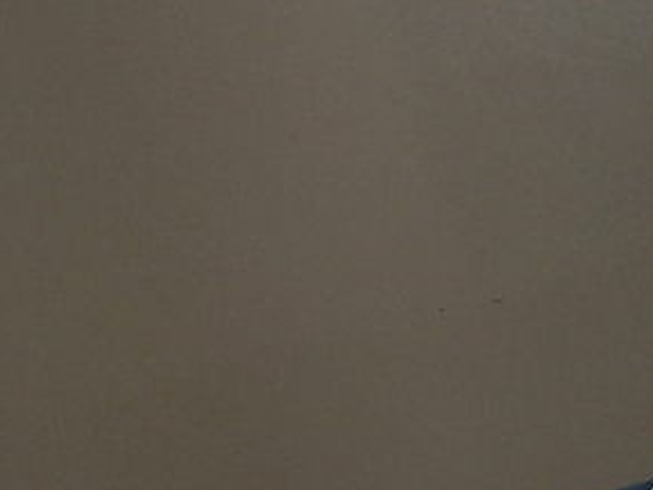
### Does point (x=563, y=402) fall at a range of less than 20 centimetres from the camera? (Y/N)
N

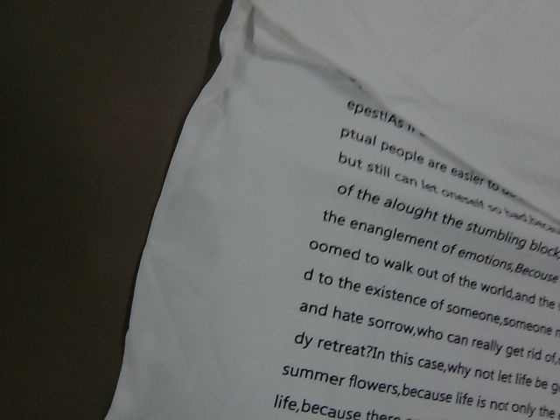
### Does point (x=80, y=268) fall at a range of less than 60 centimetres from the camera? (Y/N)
Y

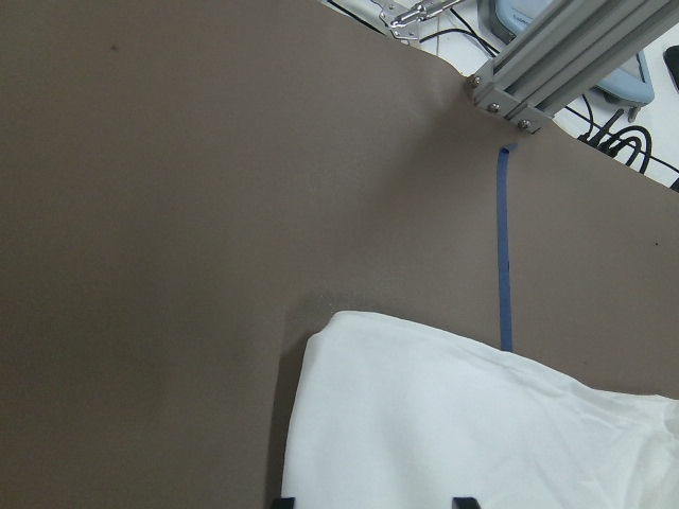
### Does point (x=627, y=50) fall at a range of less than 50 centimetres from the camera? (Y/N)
Y

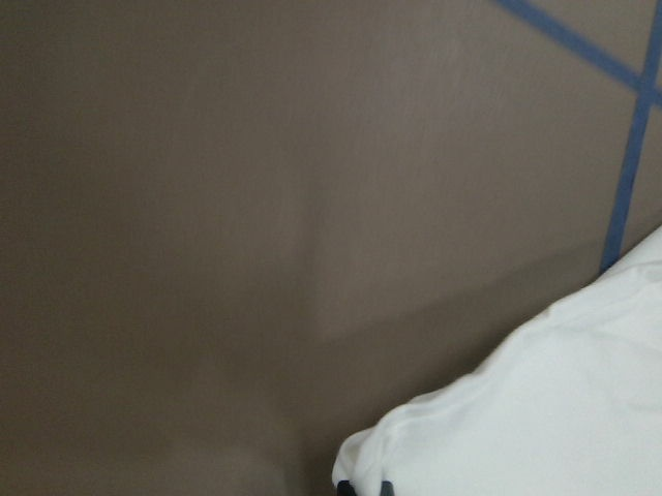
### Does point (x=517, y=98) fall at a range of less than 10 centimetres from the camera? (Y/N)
N

